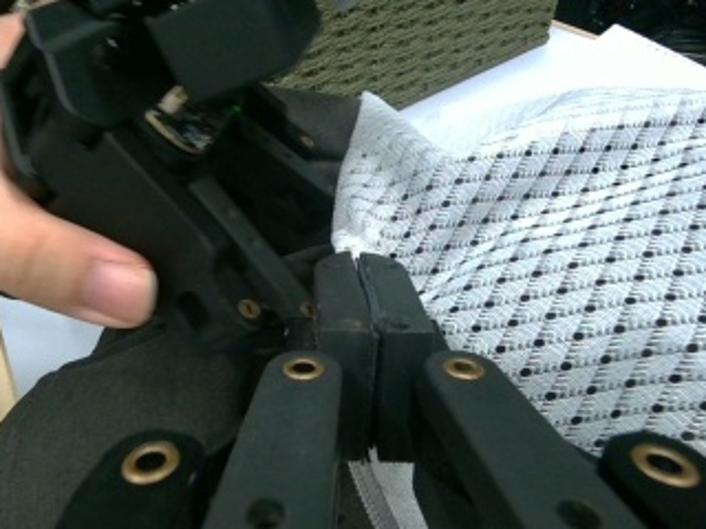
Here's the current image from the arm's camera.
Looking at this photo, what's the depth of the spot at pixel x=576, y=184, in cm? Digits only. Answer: 20
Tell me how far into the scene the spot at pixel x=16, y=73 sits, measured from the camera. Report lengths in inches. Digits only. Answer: 3
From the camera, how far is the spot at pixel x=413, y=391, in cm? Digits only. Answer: 10
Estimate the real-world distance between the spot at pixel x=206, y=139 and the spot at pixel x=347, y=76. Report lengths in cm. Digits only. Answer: 25
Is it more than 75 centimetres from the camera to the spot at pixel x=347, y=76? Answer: nope
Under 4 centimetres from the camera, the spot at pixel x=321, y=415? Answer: nope
